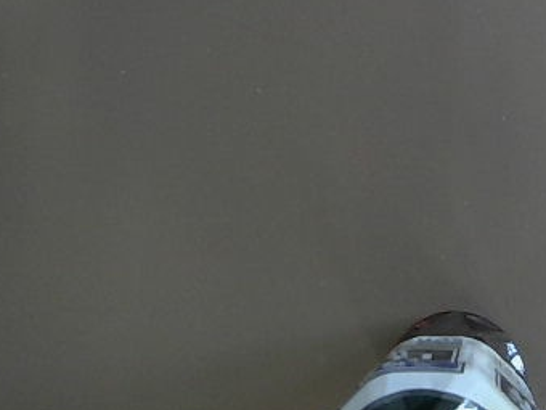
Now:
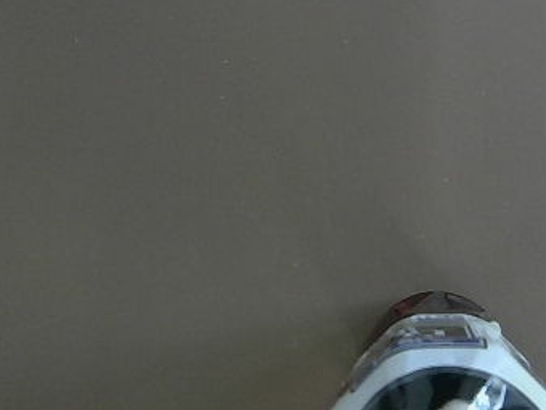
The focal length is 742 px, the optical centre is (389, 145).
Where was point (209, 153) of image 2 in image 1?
[244, 177]
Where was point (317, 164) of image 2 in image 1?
[343, 188]
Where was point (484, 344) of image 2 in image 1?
[461, 369]
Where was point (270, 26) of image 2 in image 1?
[300, 57]
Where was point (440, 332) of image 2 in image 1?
[428, 355]
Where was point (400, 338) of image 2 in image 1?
[388, 361]
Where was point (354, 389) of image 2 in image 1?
[339, 409]
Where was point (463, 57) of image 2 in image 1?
[483, 83]
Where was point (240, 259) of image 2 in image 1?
[271, 278]
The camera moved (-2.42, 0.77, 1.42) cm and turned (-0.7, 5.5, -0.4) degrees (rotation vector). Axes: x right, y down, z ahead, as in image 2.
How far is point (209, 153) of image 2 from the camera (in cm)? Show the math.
Same point in image 1: (244, 177)
Lens distortion: small
Without the rotation = (244, 177) rotated by (0.7, -5.5, 0.4) degrees = (168, 167)
Disparity in x = 168 - 209 = -41 px
Pixels from centre = 168 - 389 = -221 px
Depth = (focal length · move right - pixels from centre · move ahead) / disparity = (742 · (-2.42) - (-221) · 1.42) / (-41) = (-1795.64 - (-313.82)) / (-41) = -1481.82 / (-41) = 36.1 cm
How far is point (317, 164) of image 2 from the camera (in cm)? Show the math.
Same point in image 1: (343, 188)
Lens distortion: small
Without the rotation = (343, 188) rotated by (0.7, -5.5, 0.4) degrees = (271, 179)
Disparity in x = 271 - 317 = -46 px
Pixels from centre = 271 - 389 = -118 px
Depth = (focal length · move right - pixels from centre · move ahead) / disparity = (742 · (-2.42) - (-118) · 1.42) / (-46) = (-1795.64 - (-167.56)) / (-46) = -1628.08 / (-46) = 35.4 cm
